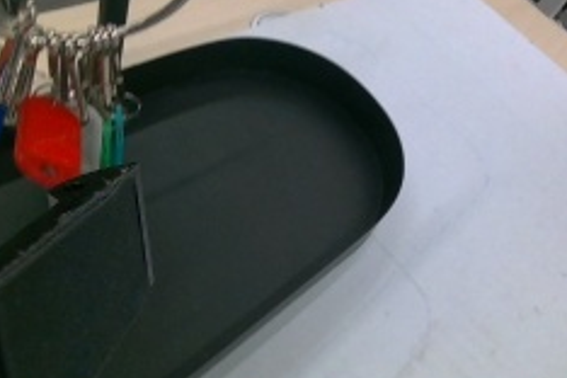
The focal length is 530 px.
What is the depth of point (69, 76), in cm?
19.8
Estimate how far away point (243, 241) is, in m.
0.285
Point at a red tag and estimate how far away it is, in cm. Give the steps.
Position in the image: (49, 139)
Edges: (15, 142), (81, 142)
Size in pixels = 81 − 15 = 66 px
Actual size ≈ 2.2 cm
Distance from the camera = focal length × actual size / size in pixels = 530 × 2.2 / 66 = 17.7 cm
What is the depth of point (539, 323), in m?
0.325
